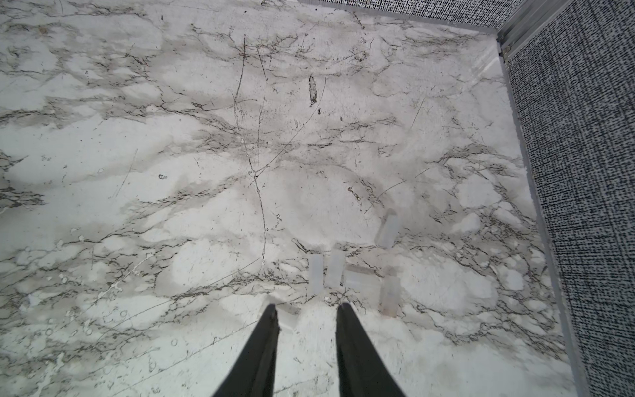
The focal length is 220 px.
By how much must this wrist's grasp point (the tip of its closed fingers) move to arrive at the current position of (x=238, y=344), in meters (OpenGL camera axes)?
(-0.067, -0.081, -0.111)

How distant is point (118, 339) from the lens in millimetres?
198

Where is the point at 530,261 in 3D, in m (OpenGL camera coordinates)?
(0.256, -0.074, -0.256)

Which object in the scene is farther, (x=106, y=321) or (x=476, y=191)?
(x=476, y=191)

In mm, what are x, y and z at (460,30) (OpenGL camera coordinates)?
(239, 238, -349)

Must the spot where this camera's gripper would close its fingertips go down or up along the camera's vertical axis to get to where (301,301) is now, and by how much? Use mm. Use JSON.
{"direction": "down", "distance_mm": 50}

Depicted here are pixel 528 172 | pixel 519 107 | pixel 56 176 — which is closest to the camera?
pixel 56 176

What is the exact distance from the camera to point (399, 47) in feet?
1.072

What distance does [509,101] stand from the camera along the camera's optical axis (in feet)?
1.046

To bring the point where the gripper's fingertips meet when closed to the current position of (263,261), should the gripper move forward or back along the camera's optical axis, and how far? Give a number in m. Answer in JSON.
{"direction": "forward", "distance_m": 0.133}

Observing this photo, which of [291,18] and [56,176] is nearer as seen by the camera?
[56,176]

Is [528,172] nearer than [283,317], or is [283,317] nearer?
[283,317]

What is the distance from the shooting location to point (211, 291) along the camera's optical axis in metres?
0.216

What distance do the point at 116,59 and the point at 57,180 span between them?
6.01 inches

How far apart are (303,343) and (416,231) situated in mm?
164

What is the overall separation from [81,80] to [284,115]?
0.803ft

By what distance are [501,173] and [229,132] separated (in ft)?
1.135

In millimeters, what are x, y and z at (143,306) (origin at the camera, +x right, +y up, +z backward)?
(-155, -99, -207)

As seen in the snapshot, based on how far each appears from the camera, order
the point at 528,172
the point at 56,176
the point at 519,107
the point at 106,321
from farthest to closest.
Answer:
the point at 519,107 > the point at 528,172 > the point at 56,176 > the point at 106,321

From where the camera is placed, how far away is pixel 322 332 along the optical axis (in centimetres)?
21.5

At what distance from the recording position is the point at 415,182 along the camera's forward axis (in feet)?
0.884

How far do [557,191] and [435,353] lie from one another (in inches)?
11.39

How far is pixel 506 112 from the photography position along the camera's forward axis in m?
0.312

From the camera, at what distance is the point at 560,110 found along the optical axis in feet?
1.044

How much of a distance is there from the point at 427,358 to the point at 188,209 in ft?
0.918

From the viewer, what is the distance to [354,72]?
1.006ft

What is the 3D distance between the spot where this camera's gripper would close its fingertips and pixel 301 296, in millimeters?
136
